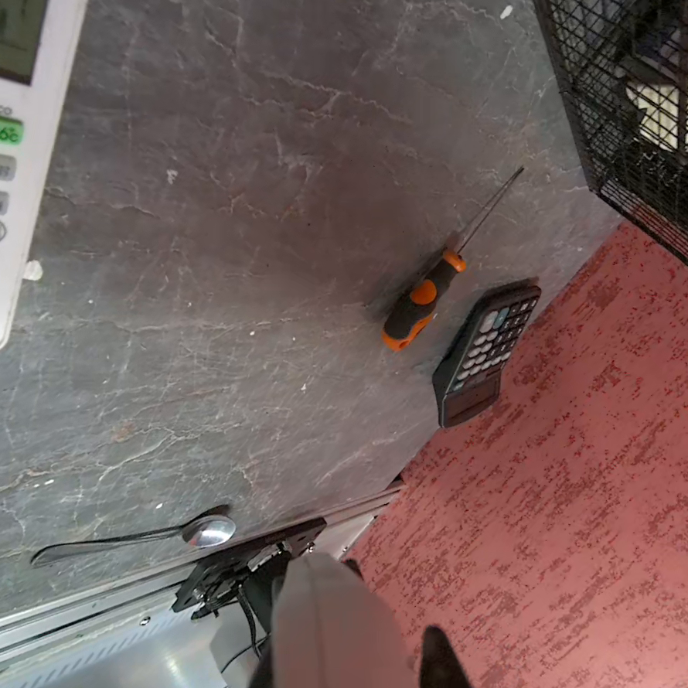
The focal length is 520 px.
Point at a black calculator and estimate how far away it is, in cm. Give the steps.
Location: (464, 379)
Edges: (441, 426), (527, 283)
Span in pixels = √((527 - 441)² + (426 - 283)²) = 167 px
Physical span ≈ 16.7 cm
Depth = focal length · physical span / span in pixels = 520 · 16.7 / 167 = 52.0 cm
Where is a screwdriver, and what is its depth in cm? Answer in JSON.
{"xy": [413, 311], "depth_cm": 37.7}
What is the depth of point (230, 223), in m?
0.232
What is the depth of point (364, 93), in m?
0.232
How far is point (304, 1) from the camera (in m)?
0.185
